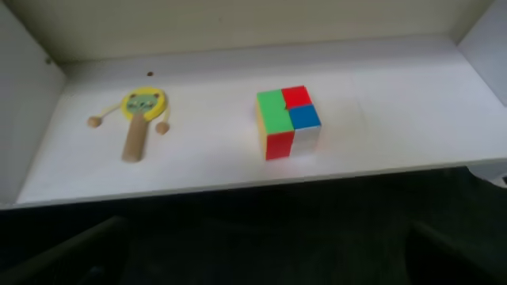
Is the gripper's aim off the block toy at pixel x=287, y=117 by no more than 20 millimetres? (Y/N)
N.
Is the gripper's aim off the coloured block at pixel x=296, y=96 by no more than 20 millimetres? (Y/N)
N.
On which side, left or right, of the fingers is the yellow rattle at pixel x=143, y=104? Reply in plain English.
To line up with the yellow rattle at pixel x=143, y=104, the gripper must shift left.
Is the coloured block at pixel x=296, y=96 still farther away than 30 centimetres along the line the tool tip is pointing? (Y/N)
N.
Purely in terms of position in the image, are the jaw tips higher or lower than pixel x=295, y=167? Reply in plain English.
The jaw tips are lower in the image.
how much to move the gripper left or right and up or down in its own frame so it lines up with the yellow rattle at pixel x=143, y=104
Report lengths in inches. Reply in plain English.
The in-plane displacement from the gripper axis to the yellow rattle at pixel x=143, y=104 amounts to 5.1 inches left and 1.1 inches down.
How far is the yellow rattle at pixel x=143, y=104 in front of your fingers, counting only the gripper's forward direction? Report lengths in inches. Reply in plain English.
The along-axis distance from the fingertips to the yellow rattle at pixel x=143, y=104 works out to 8.4 inches.
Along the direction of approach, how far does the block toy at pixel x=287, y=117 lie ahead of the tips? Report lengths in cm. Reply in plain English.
The remaining forward travel before the fingers are even with the block toy at pixel x=287, y=117 is 15.0 centimetres.
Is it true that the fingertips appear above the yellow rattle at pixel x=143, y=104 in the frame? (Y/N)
N.
